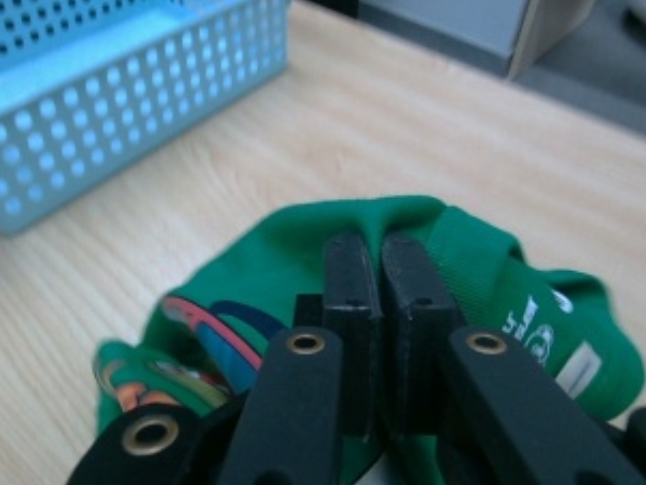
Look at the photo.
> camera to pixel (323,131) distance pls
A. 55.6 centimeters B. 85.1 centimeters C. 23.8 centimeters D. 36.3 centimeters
D
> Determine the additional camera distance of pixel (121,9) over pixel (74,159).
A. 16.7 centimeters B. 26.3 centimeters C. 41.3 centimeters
A
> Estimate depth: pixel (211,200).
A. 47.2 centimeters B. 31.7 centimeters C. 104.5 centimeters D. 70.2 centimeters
B
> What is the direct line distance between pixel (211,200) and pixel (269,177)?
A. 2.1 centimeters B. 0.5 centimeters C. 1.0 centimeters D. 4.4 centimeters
D
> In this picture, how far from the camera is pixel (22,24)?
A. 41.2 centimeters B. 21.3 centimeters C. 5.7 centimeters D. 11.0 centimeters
A
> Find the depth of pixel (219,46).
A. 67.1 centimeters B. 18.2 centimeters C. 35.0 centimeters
C
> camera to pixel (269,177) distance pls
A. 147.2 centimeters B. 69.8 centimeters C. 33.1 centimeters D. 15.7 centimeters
C
